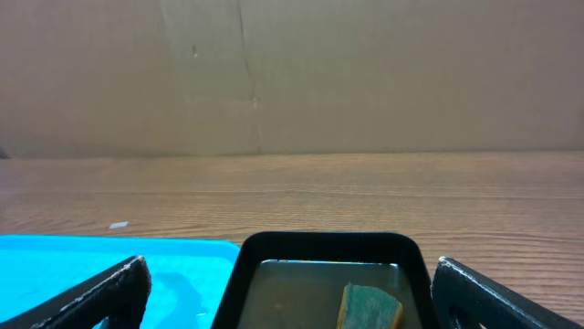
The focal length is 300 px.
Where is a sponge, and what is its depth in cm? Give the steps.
Location: (371, 310)
Edge pixels: (340, 305), (403, 315)
Apparent size = √((403 − 340)² + (315 − 305)²) = 64 px
Real size ≈ 5.3 cm
Distance = focal length × real size / apparent size = 300 × 5.3 / 64 = 24.8 cm
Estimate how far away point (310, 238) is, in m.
0.335
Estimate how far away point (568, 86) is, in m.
0.512
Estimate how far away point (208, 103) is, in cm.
62.2
